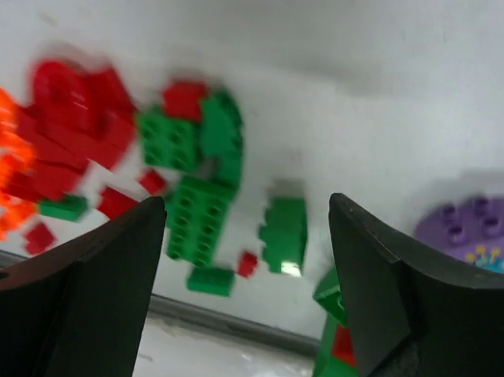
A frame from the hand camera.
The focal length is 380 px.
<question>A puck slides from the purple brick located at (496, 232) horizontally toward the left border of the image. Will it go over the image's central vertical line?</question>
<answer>yes</answer>
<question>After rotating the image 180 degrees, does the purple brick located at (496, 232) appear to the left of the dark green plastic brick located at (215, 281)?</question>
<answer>yes</answer>
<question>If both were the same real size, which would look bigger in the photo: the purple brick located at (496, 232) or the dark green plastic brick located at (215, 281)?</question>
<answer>the purple brick</answer>
